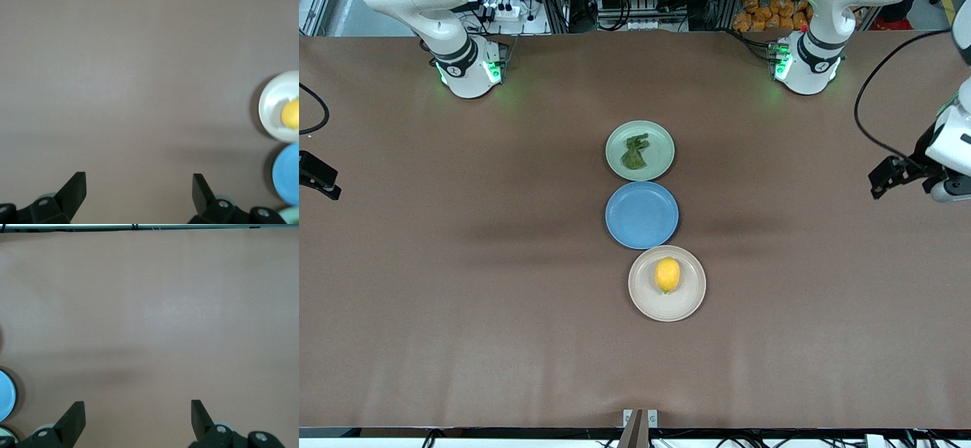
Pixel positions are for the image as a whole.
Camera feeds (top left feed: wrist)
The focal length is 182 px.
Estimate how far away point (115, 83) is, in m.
0.54
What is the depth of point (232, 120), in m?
0.54
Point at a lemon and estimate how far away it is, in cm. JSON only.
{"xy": [291, 114], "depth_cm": 48.7}
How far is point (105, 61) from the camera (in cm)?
54.0
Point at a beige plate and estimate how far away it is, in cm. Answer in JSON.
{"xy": [273, 109], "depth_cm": 52.0}
